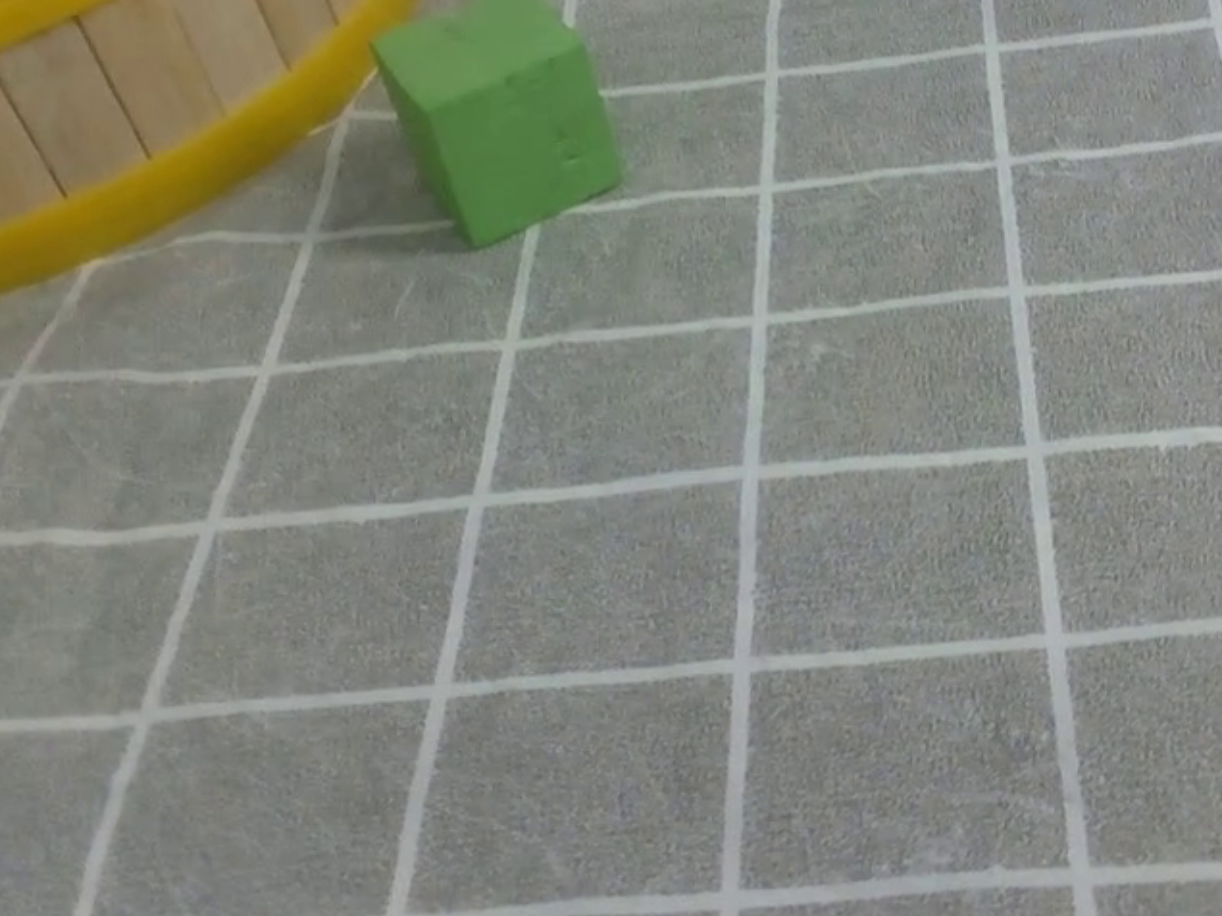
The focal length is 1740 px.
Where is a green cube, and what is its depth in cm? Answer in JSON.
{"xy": [499, 110], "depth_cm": 34.1}
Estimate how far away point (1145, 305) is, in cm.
31.7
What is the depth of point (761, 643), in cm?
27.5
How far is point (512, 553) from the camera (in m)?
0.296
